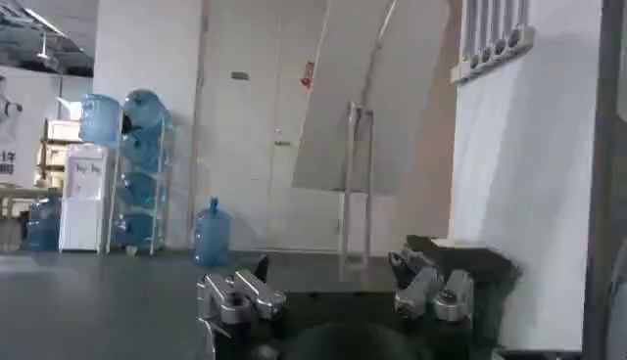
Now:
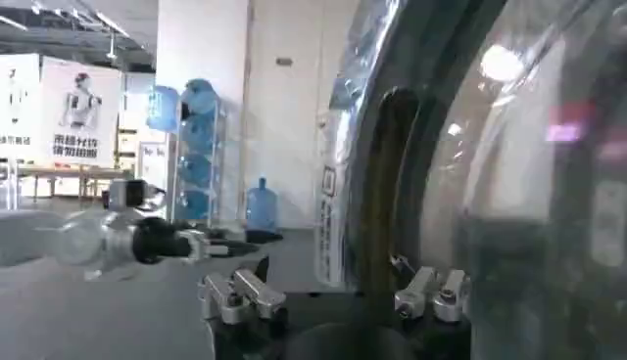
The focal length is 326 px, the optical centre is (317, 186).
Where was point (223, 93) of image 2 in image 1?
[172, 106]
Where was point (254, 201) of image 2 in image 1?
[204, 224]
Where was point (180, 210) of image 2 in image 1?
[119, 234]
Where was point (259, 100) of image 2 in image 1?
[212, 114]
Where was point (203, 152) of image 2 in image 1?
[147, 169]
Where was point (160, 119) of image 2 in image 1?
[96, 131]
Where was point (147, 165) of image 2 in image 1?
[79, 184]
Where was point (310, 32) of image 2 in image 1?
[267, 47]
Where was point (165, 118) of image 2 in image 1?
[102, 130]
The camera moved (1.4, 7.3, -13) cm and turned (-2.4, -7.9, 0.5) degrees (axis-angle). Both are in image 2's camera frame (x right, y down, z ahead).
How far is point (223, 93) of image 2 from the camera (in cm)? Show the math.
Same point in image 1: (172, 106)
Lens distortion: small
Without the rotation = (172, 106) rotated by (2.4, 7.9, -0.5) degrees = (221, 97)
Shift in y = 97 - 93 = 4 px, too small to triangulate
Depth ≈ 336.8 cm
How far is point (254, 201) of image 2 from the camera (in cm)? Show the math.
Same point in image 1: (204, 224)
Lens distortion: small
Without the rotation = (204, 224) rotated by (2.4, 7.9, -0.5) degrees = (253, 210)
Shift in y = 210 - 201 = 9 px, too small to triangulate
Depth ≈ 274.4 cm
